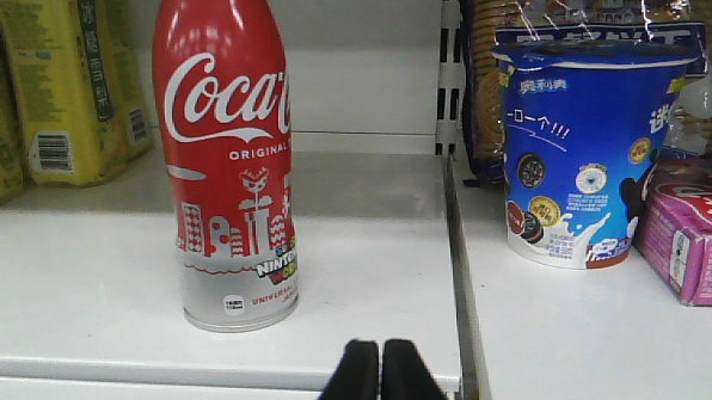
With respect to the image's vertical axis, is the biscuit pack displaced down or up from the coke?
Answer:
Down
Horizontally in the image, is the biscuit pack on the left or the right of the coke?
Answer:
Right
